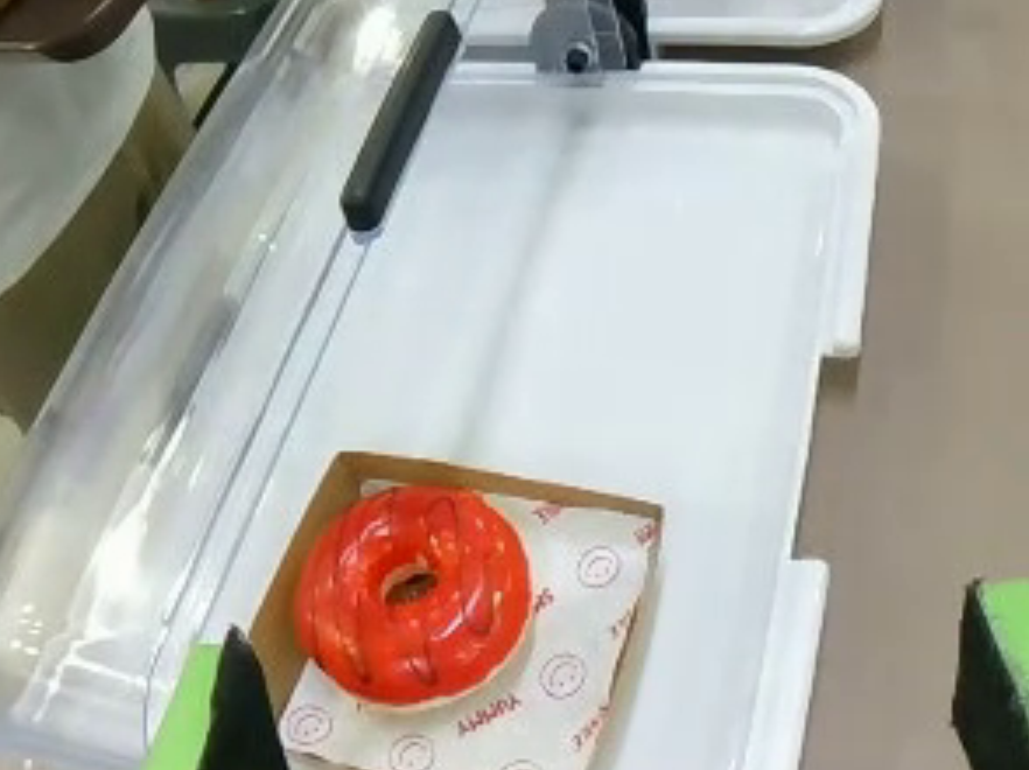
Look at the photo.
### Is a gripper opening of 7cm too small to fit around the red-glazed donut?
Yes

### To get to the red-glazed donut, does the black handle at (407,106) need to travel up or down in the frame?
down

